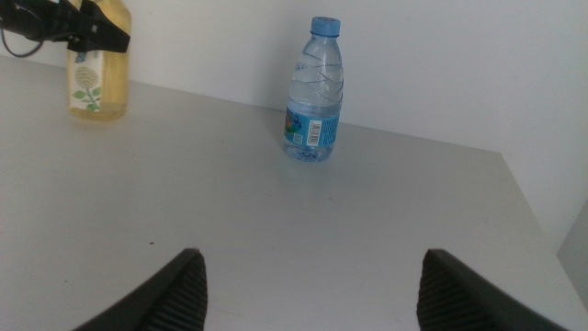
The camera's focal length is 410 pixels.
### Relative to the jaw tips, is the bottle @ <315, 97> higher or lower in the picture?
higher

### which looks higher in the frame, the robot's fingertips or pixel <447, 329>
the robot's fingertips

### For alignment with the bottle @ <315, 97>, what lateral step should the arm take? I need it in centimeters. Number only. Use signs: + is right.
1.8

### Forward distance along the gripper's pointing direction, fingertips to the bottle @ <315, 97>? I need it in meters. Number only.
0.380

